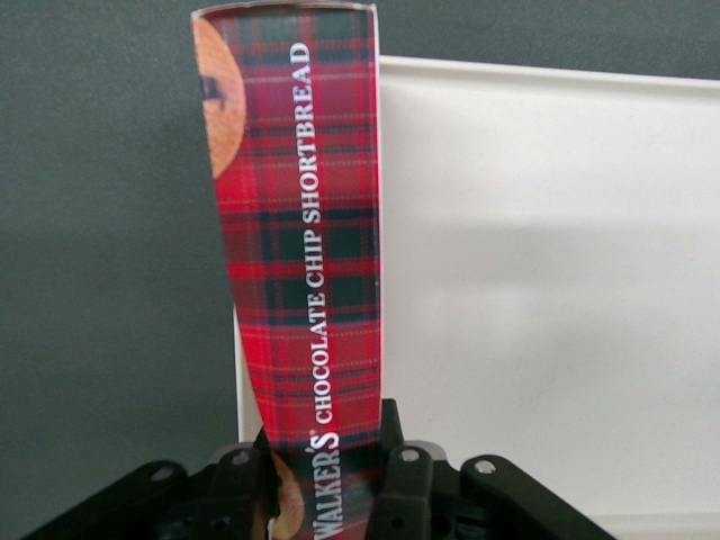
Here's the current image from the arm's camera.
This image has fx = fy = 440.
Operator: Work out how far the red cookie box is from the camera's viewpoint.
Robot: About 11.4 cm
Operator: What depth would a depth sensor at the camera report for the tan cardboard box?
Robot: No tan cardboard box in view
